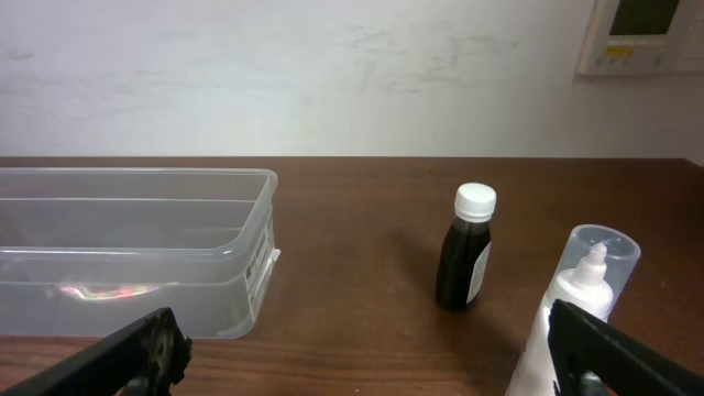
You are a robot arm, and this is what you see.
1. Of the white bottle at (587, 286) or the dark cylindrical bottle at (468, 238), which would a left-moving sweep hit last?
The dark cylindrical bottle
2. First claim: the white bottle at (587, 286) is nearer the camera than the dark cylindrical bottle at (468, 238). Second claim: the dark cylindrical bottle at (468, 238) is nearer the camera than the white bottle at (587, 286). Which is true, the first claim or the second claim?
The first claim
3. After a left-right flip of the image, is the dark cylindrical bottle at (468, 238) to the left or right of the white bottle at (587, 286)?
Right
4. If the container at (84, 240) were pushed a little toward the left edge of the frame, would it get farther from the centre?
Yes
